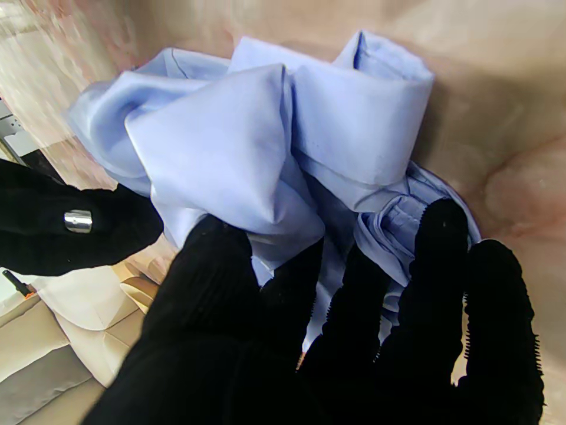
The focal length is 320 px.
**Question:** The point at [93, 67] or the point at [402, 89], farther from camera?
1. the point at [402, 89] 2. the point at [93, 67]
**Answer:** 2

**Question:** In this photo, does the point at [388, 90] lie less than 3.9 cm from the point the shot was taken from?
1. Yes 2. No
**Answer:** 2

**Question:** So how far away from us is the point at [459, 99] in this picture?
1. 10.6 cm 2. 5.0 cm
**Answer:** 1

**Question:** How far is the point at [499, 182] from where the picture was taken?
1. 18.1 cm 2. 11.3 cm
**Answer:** 2

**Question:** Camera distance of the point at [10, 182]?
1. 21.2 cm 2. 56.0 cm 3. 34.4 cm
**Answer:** 1

